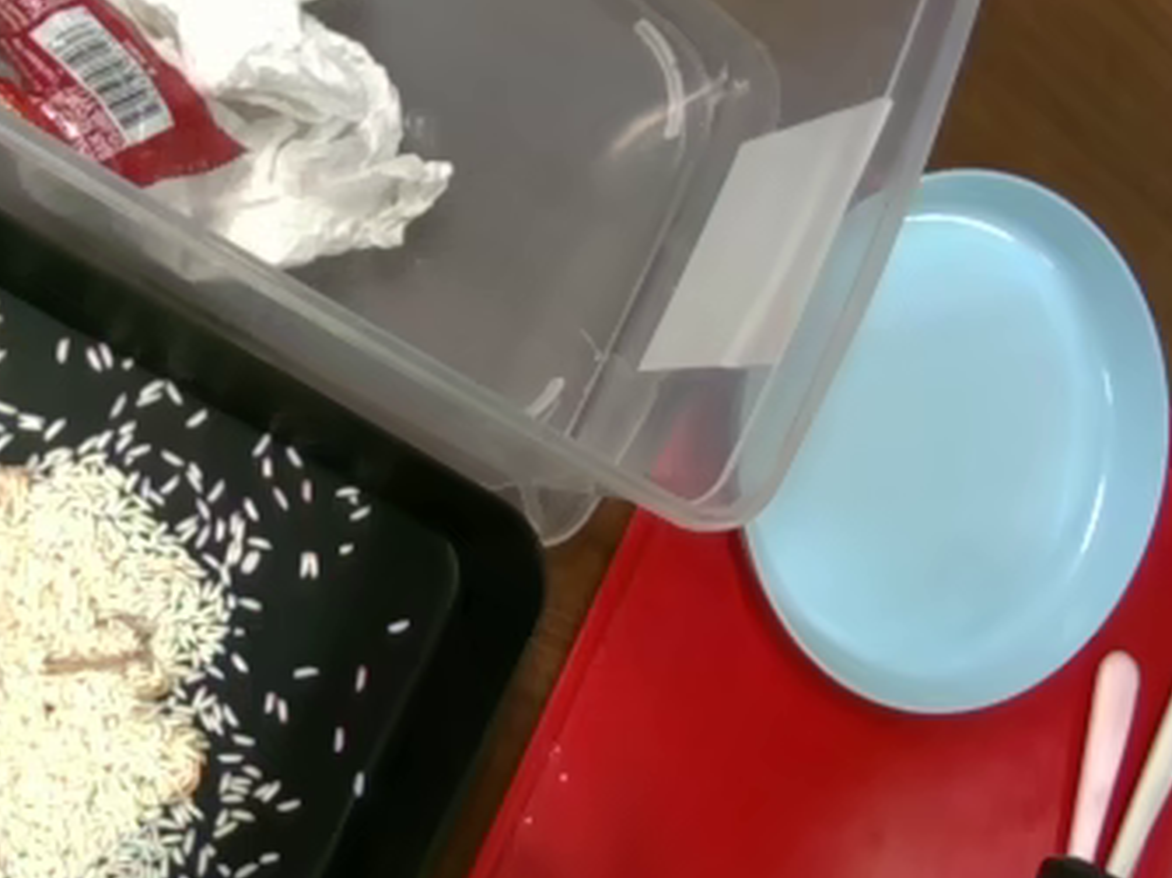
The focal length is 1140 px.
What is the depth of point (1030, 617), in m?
0.418
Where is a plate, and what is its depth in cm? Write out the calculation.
Pixel: (953, 526)
Endpoints: (868, 695), (1101, 233)
Size in pixels = √((1101 − 868)² + (695 − 233)²) = 517 px
Actual size ≈ 18.9 cm
Distance from the camera = focal length × actual size ÷ size in pixels = 1140 × 18.9 ÷ 517 = 41.7 cm
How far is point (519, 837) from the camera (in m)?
0.353
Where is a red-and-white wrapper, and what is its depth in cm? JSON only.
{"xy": [36, 40], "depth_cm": 24.5}
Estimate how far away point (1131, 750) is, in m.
0.456
